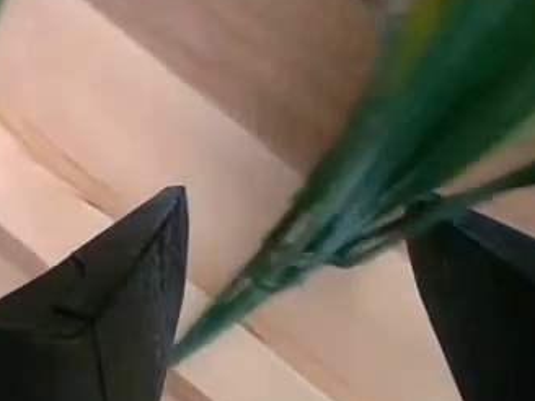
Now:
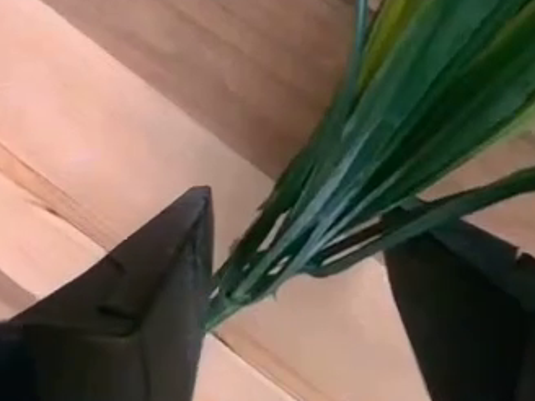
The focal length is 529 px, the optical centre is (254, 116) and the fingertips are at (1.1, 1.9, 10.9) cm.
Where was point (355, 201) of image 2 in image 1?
[379, 195]
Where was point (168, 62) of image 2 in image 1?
[205, 62]
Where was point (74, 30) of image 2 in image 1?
[119, 32]
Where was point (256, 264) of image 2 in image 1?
[283, 255]
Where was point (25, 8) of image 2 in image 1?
[76, 13]
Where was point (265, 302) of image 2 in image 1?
[292, 292]
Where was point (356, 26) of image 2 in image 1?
[380, 27]
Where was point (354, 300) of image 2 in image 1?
[379, 291]
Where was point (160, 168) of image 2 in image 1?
[194, 162]
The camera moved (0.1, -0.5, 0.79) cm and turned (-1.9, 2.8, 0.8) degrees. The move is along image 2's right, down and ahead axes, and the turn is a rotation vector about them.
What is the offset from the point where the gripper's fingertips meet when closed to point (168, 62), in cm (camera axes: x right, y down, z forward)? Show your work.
Same point in image 1: (205, 62)
Lens distortion: small
Corrected for the turn = (205, 62) rotated by (1.9, -2.8, -0.8) degrees = (178, 45)
Disparity in y = 45 − 62 = -17 px
Pixels from centre = 45 − 116 = -71 px
Depth = (focal length × move down − pixels from centre × move ahead) ÷ disparity = (529 × (-0.5) − (-71) × 0.79) ÷ (-17) = (-264.5 − (-56.09)) ÷ (-17) = -208.41 ÷ (-17) = 12.3 cm
Right of the camera = (x − centre x) × depth ÷ focal length = (168 − 254) × 12.3 ÷ 529 = -2.0 cm
Down from the camera = (y − centre y) × depth ÷ focal length = (62 − 116) × 12.3 ÷ 529 = -1.3 cm
From the fingertips = (right, down, depth) − fingertips = (-2.0, -1.3, 12.3) − (1.1, 1.9, 10.9) = (-3.1, -3.2, 1.4) cm
Between the fingers? no
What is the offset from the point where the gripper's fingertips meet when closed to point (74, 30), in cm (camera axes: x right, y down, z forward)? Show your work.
Same point in image 1: (119, 32)
Lens distortion: small
Corrected for the turn = (119, 32) rotated by (1.9, -2.8, -0.8) degrees = (89, 15)
Disparity in x = 89 − 74 = 15 px
Pixels from centre = 89 − 254 = -165 px
Depth = (focal length × move right − pixels from centre × move ahead) ÷ disparity = (529 × 0.1 − (-165) × 0.79) ÷ 15 = (52.9 − (-130.35)) ÷ 15 = 183.25 ÷ 15 = 12.2 cm
Right of the camera = (x − centre x) × depth ÷ focal length = (74 − 254) × 12.2 ÷ 529 = -4.2 cm
Down from the camera = (y − centre y) × depth ÷ focal length = (30 − 116) × 12.2 ÷ 529 = -2.0 cm
From the fingertips = (right, down, depth) − fingertips = (-4.2, -2.0, 12.2) − (1.1, 1.9, 10.9) = (-5.3, -3.9, 1.3) cm
Between the fingers? no
